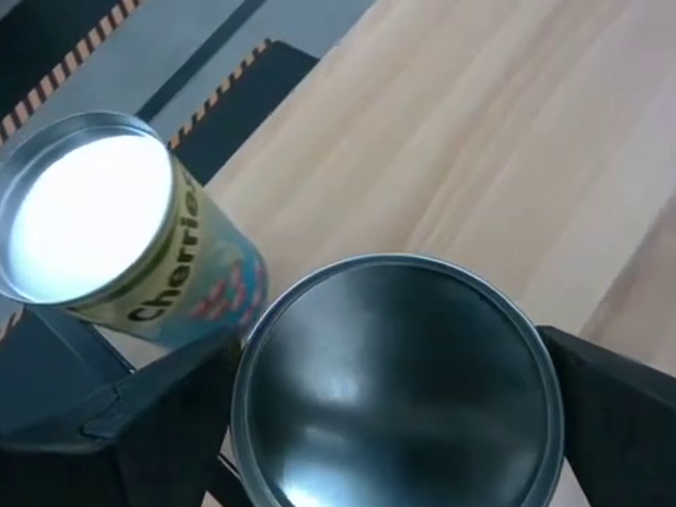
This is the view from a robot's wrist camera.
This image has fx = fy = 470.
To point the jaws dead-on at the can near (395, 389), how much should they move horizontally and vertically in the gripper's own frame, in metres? right: 0.000 / down: 0.002
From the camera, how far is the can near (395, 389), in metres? 0.097
